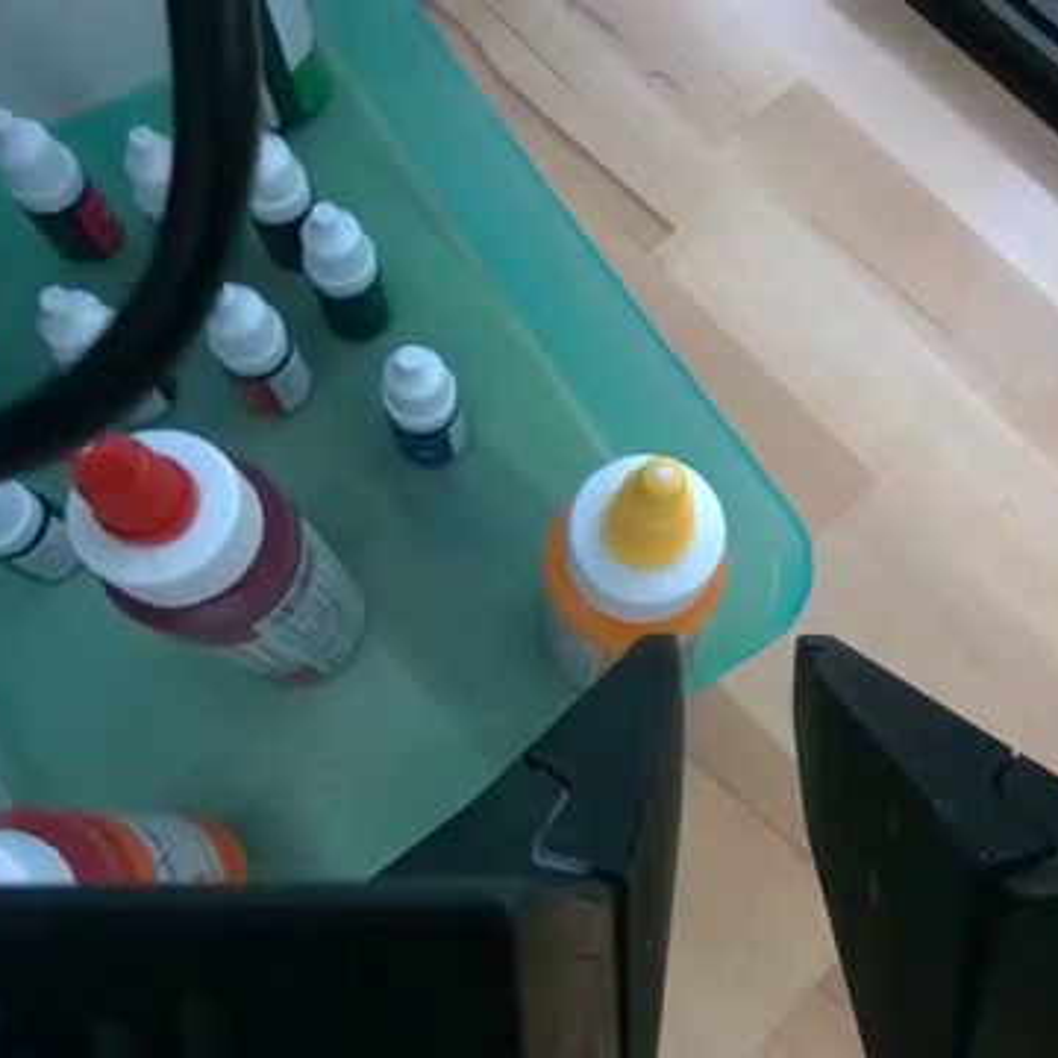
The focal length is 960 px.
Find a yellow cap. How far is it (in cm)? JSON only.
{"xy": [653, 501], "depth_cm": 14.5}
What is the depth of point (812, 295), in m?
0.29
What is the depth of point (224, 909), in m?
0.04
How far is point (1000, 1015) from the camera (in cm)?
6.2
